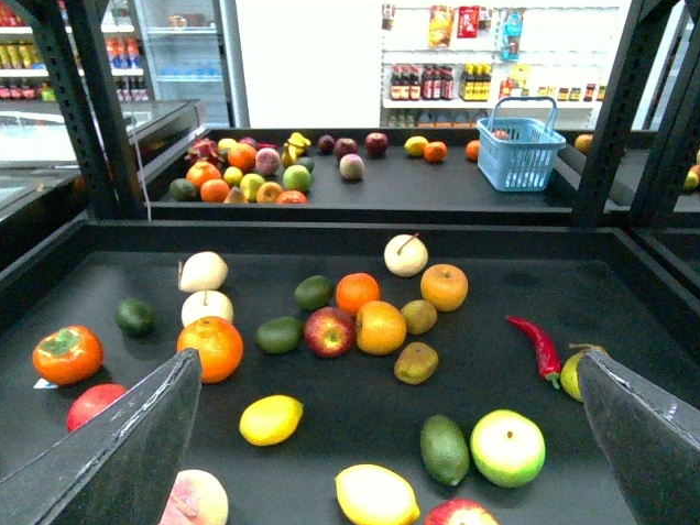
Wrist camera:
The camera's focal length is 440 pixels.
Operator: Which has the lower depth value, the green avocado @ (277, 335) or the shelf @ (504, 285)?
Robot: the green avocado
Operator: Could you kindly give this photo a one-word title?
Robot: Produce
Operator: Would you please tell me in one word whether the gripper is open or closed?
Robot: Open
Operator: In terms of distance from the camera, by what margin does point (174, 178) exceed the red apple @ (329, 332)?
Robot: 0.695 meters
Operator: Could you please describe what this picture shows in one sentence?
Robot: Assorted fruit and vegetables are spread out on a dark display surface in a shop-like setting, with the two jaws of a gripper at the lower edges and stocked shelves in the background.
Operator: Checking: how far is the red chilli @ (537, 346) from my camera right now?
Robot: 0.694 meters
